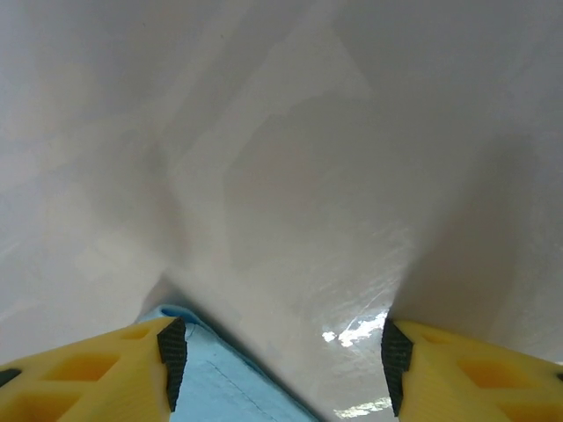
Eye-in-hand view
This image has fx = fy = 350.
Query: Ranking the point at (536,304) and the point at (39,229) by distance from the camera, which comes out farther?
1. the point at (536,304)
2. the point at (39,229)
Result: 2
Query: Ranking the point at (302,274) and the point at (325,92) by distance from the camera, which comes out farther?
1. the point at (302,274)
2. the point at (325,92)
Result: 1
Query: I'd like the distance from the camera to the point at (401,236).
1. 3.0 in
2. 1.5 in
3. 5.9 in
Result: 1
